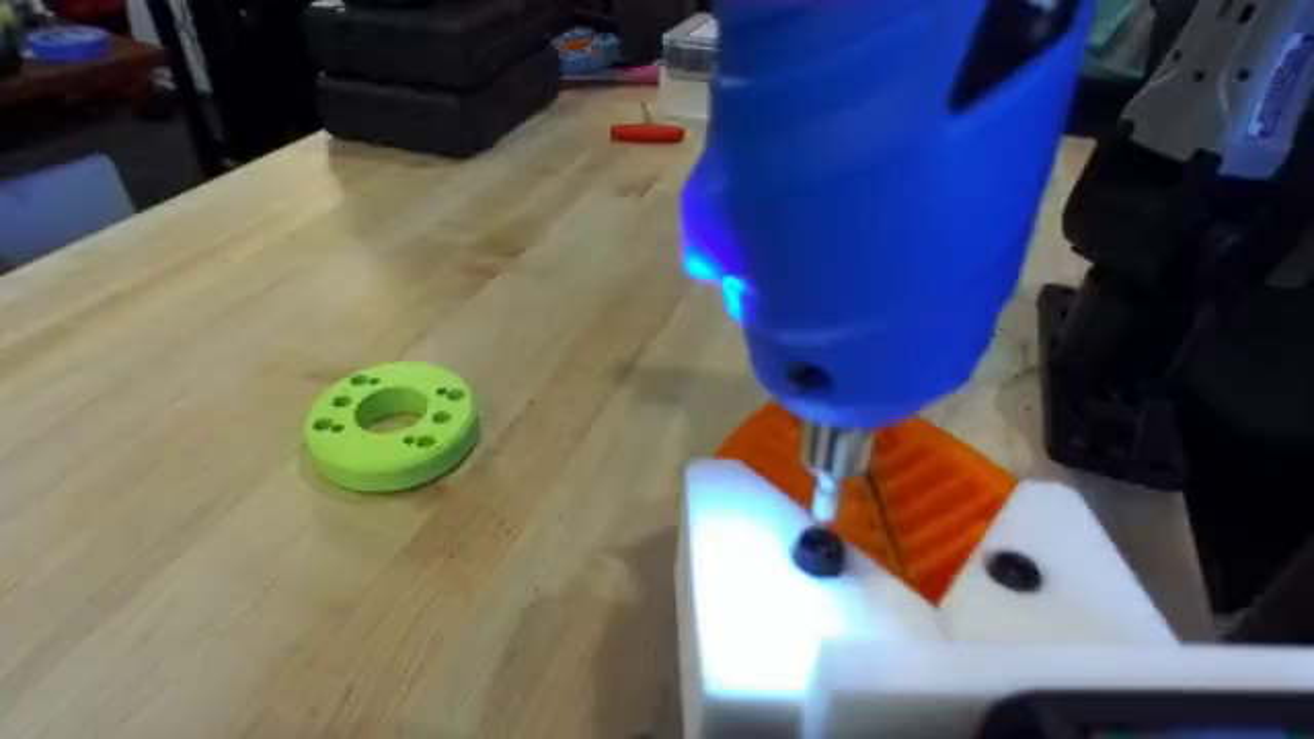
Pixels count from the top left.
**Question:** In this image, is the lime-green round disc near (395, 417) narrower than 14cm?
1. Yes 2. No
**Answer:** 1. Yes

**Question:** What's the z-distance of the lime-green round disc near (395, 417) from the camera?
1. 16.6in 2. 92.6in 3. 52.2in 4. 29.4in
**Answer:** 1. 16.6in

